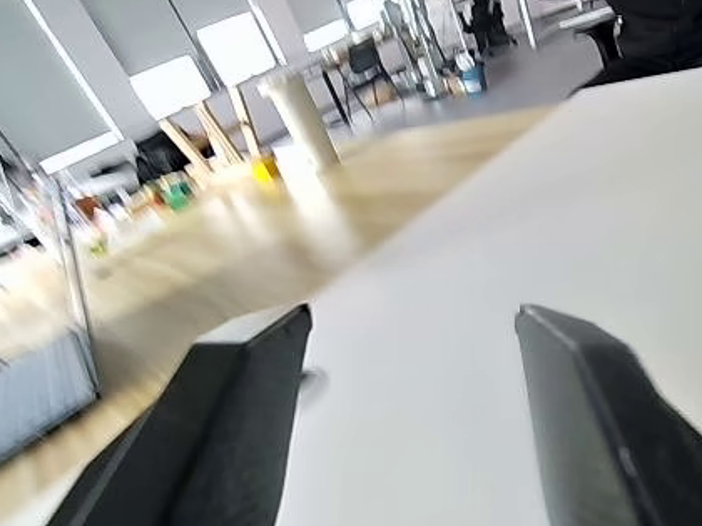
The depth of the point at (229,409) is 6.9 cm.
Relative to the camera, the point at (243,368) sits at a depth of 7.4 cm.
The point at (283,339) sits 9.2 cm from the camera.
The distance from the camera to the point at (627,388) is 6.4 cm.
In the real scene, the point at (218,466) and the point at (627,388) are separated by 5.4 cm, point to point.
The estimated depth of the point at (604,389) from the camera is 6.4 cm.
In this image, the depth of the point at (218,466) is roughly 6.5 cm.
